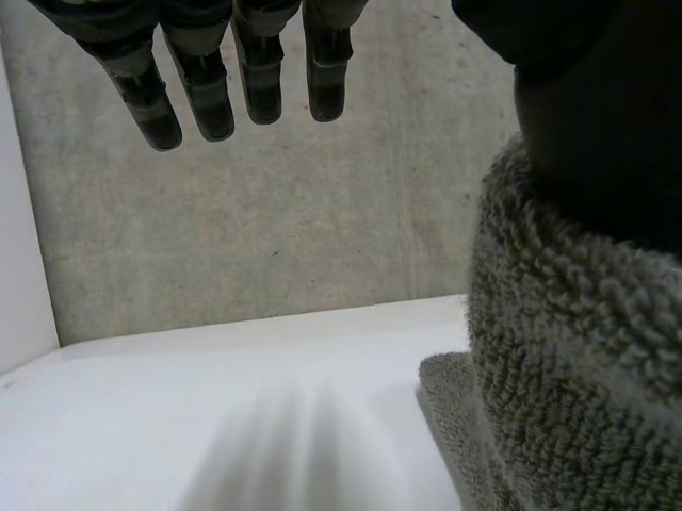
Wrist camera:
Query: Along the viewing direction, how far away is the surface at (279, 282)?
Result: Roughly 26.2 inches from the viewpoint.
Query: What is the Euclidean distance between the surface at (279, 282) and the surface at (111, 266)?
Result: Just about 10.6 inches.
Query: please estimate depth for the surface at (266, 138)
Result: Roughly 25.3 inches from the viewpoint.
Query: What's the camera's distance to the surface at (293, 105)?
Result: About 25.1 inches.
